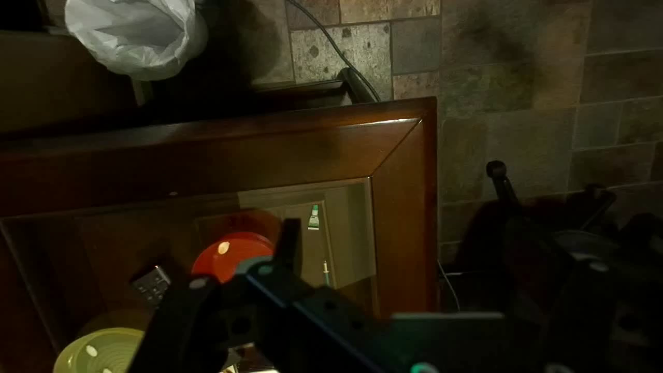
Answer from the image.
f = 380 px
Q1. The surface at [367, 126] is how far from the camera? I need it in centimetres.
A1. 46.5

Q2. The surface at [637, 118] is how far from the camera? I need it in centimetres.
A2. 128.5

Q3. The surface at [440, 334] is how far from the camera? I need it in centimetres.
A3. 9.1

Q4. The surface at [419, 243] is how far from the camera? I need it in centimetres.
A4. 52.1

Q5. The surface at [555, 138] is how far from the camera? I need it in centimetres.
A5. 130.3

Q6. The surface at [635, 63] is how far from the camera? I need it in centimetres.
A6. 121.9

